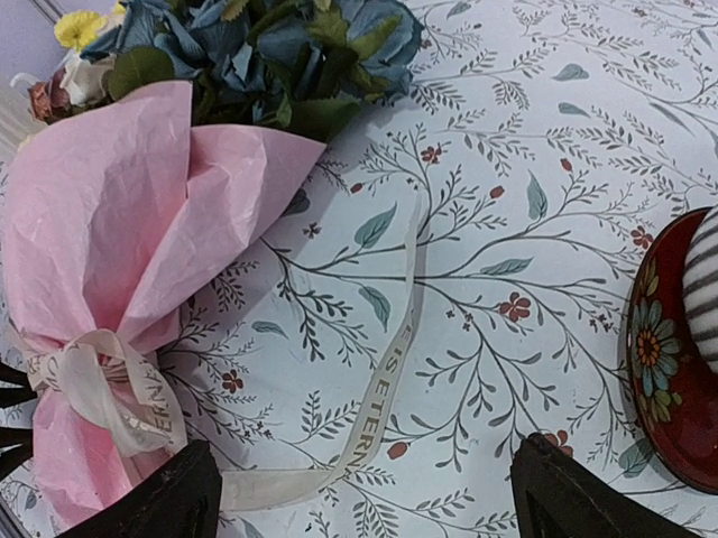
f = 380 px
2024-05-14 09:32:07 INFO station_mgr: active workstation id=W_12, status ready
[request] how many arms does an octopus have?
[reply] An octopus has eight arms.
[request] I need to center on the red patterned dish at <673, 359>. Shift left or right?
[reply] right
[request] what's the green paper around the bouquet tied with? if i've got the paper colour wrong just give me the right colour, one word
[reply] Pink
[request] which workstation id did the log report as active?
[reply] W_12
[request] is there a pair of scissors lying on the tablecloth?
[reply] no, no scissors there
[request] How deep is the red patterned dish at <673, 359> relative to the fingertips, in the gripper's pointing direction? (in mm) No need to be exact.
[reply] 49mm
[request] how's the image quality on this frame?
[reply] It's a bit soft and grainy, but the leaf print on the cloth is still easy to make out.
